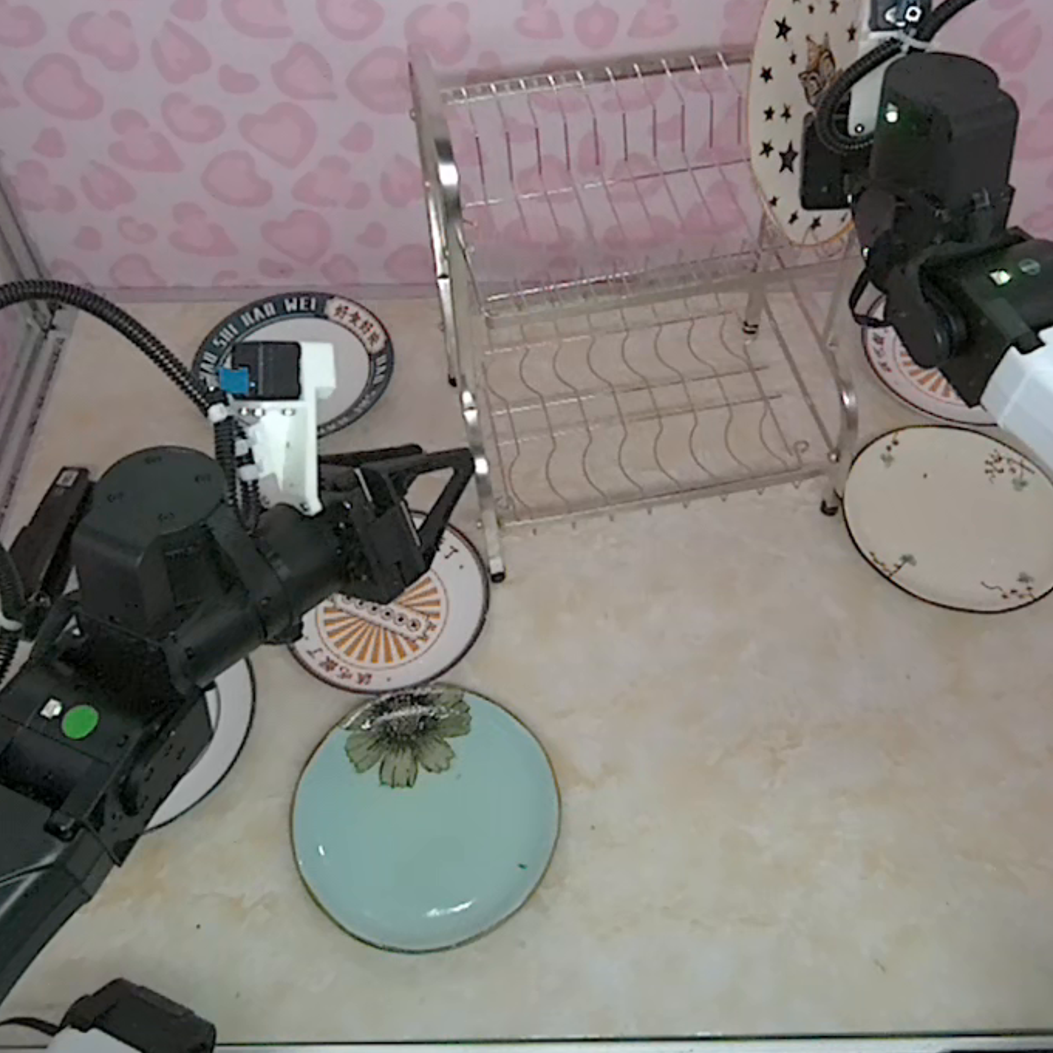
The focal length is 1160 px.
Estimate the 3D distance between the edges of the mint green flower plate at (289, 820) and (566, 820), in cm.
20.6
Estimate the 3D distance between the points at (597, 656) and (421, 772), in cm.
17.4
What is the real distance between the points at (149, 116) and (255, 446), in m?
0.623
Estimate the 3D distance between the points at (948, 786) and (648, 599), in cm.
27.5
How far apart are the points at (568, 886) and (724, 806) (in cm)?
13.7
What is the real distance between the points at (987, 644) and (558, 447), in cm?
39.7
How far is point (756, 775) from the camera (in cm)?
89.9
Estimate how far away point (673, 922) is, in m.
0.832
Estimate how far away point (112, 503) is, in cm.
50.9
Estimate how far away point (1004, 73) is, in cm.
107.1
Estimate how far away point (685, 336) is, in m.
1.127
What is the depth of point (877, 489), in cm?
106.5
